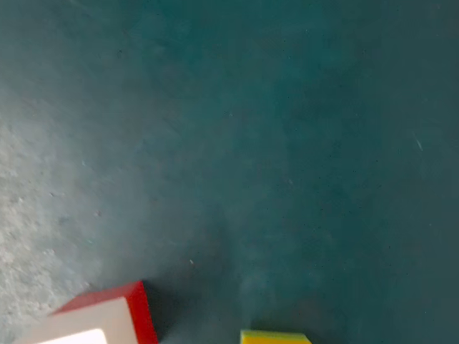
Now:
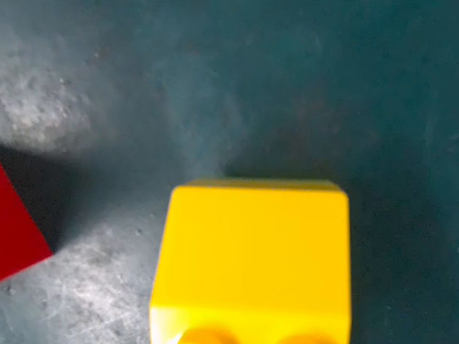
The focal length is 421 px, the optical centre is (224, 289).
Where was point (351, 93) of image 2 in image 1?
[328, 302]
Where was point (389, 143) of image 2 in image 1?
[341, 328]
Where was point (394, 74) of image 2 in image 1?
[348, 298]
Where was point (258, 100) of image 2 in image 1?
[285, 294]
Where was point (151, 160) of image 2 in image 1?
[226, 309]
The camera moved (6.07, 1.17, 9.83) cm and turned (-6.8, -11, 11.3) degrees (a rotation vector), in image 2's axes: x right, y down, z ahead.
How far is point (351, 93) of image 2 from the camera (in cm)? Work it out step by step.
Match in image 1: (328, 302)
Lens distortion: small, but non-square pixels can throw off triangulation
Depth by eye: about 10.5 cm
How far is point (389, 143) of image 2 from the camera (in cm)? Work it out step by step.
Match in image 1: (341, 328)
Lens distortion: small, but non-square pixels can throw off triangulation
Depth by eye: about 10.7 cm
